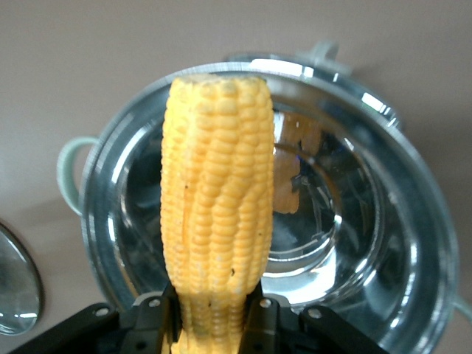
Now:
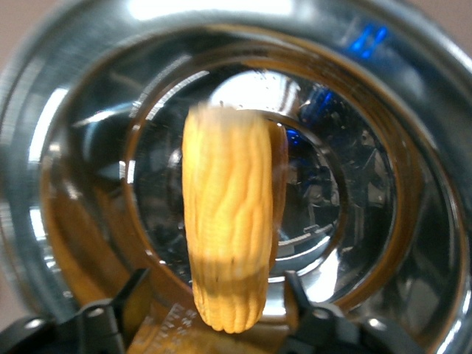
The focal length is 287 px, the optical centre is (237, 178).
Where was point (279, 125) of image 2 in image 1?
[283, 150]
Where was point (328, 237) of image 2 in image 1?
[329, 238]
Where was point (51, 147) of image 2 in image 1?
[123, 174]
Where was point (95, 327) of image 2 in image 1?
on the gripper
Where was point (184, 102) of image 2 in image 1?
hidden
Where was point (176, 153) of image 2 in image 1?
hidden
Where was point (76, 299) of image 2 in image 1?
[134, 288]
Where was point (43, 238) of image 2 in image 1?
[114, 240]
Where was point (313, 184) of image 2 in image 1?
[315, 195]
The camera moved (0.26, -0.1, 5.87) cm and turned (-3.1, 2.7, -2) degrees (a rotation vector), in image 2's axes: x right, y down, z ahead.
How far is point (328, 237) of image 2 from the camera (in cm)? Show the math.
In image 1: (329, 238)
Lens distortion: small
Corrected for the turn = (329, 238) rotated by (3.1, -2.7, 2) degrees = (312, 224)
Shift in x = 312 - 328 = -16 px
Pixels from centre = 312 - 237 = 75 px
Depth = (focal length · move right - pixels from centre · move ahead) / shift = (287 · 0.26 - 75 · 5.87) / (-16) = (74.62 - 440.25) / (-16) = -365.63 / (-16) = 22.9 cm
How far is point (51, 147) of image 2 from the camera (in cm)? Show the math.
In image 1: (123, 174)
Lens distortion: small
Corrected for the turn = (123, 174) rotated by (3.1, -2.7, 2) degrees = (107, 154)
Shift in x = 107 - 51 = 56 px
Pixels from centre = 107 - 237 = -130 px
Depth = (focal length · move right - pixels from centre · move ahead) / shift = (287 · 0.26 - (-130) · 5.87) / 56 = (74.62 - (-763.1)) / 56 = 837.72 / 56 = 15.0 cm
